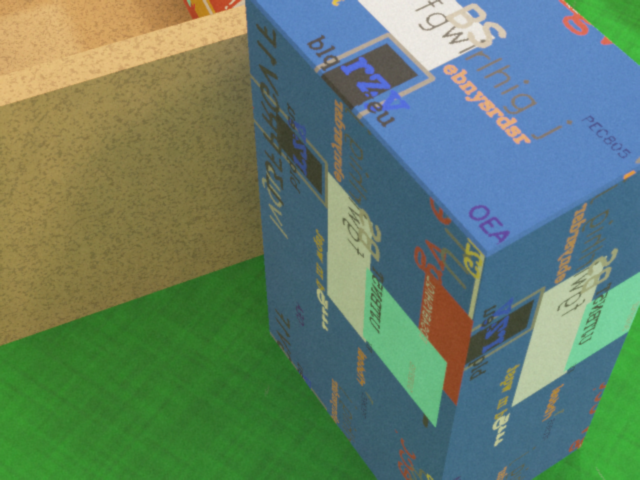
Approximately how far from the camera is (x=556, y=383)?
1.085 feet

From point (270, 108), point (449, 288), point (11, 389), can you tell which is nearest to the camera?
point (449, 288)

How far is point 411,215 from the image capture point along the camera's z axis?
0.867 ft

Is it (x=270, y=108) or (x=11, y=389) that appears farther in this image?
(x=11, y=389)

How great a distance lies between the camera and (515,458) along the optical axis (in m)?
0.361

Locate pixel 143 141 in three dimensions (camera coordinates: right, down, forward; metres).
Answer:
(-0.059, -0.033, 0.372)

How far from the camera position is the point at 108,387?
414 mm

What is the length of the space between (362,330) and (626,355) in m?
0.137

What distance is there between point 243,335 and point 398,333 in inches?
5.13

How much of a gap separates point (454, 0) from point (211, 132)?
0.396 feet

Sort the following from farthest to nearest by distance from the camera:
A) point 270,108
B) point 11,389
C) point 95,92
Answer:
point 11,389, point 95,92, point 270,108

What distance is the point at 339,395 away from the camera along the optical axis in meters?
0.384

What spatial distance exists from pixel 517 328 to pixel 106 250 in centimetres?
18.0

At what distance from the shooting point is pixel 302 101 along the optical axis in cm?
29.1

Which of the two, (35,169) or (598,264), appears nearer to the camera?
(598,264)

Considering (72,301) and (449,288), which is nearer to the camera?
(449,288)

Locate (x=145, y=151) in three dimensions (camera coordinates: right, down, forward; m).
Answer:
(-0.059, -0.030, 0.376)

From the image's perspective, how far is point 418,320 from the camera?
29.1cm

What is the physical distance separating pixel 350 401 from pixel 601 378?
0.083 m

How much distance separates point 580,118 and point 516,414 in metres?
0.104

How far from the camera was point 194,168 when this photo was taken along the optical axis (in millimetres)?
393

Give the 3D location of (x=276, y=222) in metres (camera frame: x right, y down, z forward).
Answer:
(-0.014, -0.006, 0.356)

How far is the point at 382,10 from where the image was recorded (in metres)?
0.286
